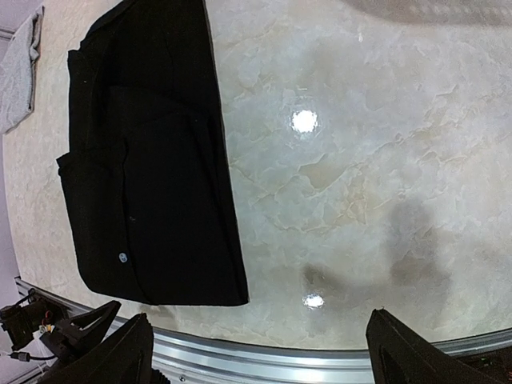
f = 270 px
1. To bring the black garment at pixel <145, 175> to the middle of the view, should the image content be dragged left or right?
right
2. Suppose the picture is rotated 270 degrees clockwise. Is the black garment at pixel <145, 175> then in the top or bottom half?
bottom
